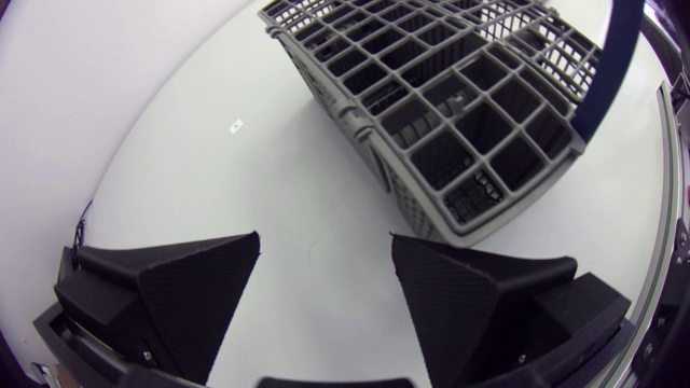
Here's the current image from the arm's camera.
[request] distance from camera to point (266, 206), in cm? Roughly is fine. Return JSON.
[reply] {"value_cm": 23}
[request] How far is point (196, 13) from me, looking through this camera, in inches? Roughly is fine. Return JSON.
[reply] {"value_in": 17}
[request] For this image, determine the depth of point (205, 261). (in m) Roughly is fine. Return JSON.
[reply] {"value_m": 0.06}
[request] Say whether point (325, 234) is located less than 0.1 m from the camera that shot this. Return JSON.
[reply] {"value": false}
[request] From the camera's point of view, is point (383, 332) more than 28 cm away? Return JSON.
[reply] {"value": false}
